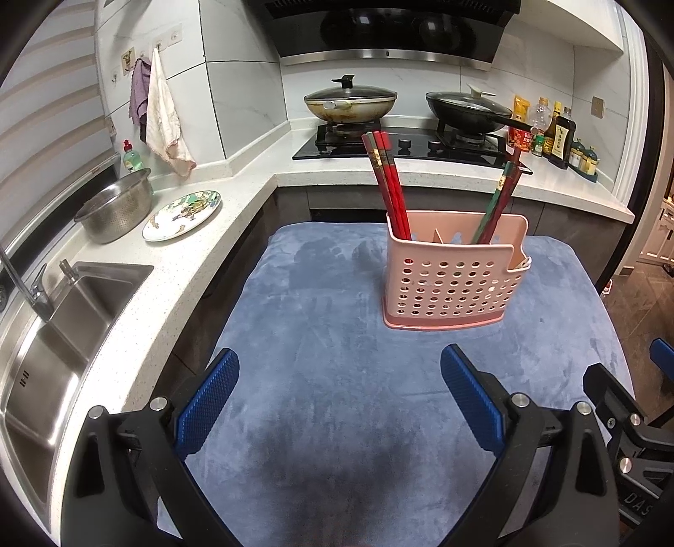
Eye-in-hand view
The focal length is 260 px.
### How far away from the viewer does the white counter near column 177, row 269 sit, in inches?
14.8 inches.

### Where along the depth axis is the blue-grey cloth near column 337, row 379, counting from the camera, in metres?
Depth: 0.297 metres.

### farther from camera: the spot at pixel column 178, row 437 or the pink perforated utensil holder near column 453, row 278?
The pink perforated utensil holder near column 453, row 278 is the more distant one.

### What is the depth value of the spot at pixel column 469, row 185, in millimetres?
Its depth is about 584 millimetres.

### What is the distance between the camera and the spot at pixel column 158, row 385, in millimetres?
Estimated at 278 millimetres.

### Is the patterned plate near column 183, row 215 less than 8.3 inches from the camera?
No

